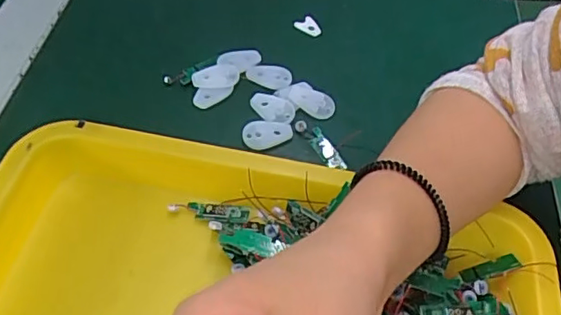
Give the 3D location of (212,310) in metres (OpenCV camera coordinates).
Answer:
(-0.023, 0.053, 0.185)

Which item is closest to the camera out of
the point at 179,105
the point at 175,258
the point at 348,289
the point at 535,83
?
the point at 348,289

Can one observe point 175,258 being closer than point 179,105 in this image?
Yes

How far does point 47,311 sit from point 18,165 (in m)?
0.091

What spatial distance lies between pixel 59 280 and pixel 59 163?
0.246ft

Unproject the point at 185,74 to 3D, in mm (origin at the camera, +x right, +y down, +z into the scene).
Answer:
(-74, -64, 425)

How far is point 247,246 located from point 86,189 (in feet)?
0.369

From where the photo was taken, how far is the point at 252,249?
1.011ft

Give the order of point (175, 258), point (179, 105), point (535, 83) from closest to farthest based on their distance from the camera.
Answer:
point (535, 83) < point (175, 258) < point (179, 105)

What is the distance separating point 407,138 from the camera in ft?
0.982

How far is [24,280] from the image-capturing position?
0.303 meters

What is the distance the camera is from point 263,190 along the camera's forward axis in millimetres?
343

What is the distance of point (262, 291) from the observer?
188mm

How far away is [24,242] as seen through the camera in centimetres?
31.4

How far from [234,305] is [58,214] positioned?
7.43 inches

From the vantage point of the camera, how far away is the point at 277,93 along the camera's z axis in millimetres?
418

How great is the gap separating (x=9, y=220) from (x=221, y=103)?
16.7 centimetres

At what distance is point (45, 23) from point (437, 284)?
36.7 cm

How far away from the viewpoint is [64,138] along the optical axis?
347mm

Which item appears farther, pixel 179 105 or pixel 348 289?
pixel 179 105

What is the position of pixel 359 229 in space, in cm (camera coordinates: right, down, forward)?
(3.2, 2.9, 21.7)

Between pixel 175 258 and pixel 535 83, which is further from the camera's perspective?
pixel 175 258

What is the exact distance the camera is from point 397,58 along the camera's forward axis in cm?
46.1
